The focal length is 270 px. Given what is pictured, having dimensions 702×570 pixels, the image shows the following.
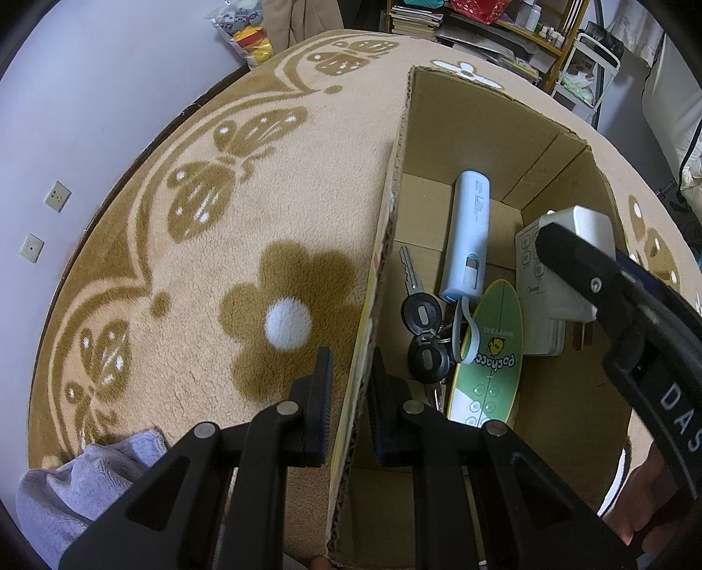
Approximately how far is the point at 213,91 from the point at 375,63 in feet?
3.193

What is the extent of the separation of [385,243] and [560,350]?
152mm

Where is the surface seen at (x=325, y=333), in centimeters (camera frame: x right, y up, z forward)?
(-1.5, -3.2, 18.2)

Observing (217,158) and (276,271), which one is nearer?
(276,271)

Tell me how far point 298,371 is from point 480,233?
158mm

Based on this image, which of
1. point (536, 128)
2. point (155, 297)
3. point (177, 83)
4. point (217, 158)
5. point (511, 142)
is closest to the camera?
point (536, 128)

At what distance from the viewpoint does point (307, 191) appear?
21.7 cm

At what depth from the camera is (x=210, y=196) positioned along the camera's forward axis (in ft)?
0.740

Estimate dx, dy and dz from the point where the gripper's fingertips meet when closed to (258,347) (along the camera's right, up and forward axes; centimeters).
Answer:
(-6.2, -0.7, 4.8)

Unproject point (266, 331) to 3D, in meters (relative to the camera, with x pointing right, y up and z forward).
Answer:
(-0.057, -0.031, 0.182)

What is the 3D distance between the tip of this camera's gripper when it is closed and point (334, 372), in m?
0.049

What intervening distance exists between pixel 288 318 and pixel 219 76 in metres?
1.216

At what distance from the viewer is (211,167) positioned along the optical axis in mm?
240

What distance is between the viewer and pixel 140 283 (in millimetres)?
205

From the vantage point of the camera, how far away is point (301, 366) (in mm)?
175

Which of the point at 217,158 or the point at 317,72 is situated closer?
the point at 217,158

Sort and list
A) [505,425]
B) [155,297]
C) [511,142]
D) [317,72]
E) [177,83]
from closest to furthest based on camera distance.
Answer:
[505,425] < [511,142] < [155,297] < [317,72] < [177,83]

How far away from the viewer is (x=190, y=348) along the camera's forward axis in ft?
0.582

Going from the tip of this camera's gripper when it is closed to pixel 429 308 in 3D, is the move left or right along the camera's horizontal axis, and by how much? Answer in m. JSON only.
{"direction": "right", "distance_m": 0.057}

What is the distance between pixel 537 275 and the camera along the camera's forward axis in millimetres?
163

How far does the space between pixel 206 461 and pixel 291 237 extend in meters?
0.173

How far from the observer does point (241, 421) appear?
0.533 ft

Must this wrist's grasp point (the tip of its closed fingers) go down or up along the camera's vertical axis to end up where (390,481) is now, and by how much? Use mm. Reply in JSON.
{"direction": "down", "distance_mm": 97}

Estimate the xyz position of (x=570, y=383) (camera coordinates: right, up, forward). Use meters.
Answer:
(0.142, -0.062, 0.121)

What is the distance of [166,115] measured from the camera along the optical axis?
0.718m

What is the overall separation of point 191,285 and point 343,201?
14.2cm
